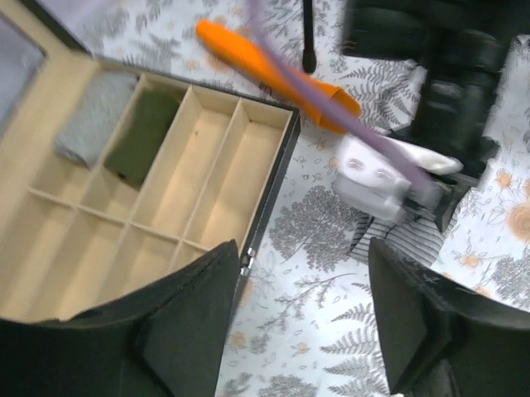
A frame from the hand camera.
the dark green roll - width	0.038 meters
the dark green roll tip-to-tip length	0.104 meters
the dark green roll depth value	0.366 meters
